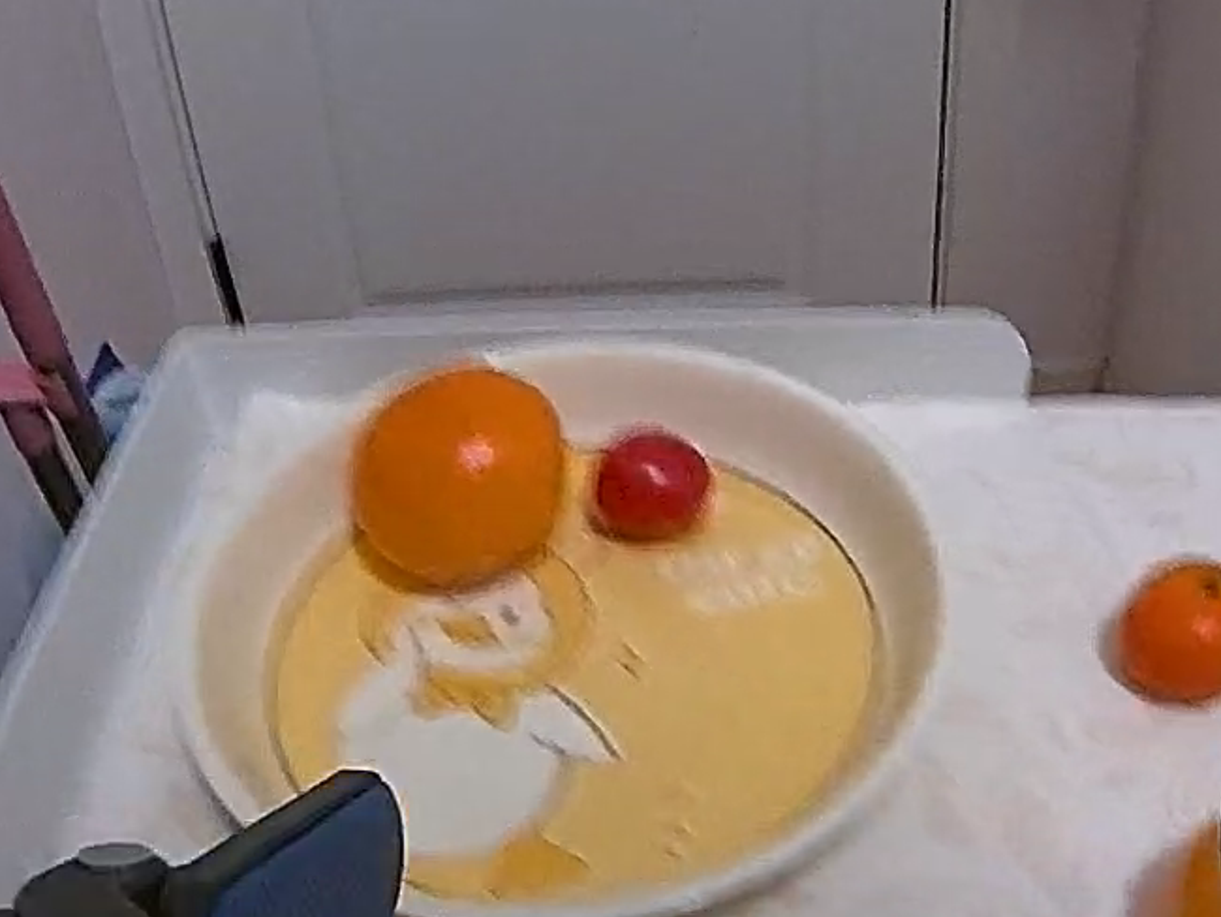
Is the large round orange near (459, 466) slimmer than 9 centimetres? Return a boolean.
True
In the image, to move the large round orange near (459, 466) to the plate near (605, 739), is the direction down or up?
Down.
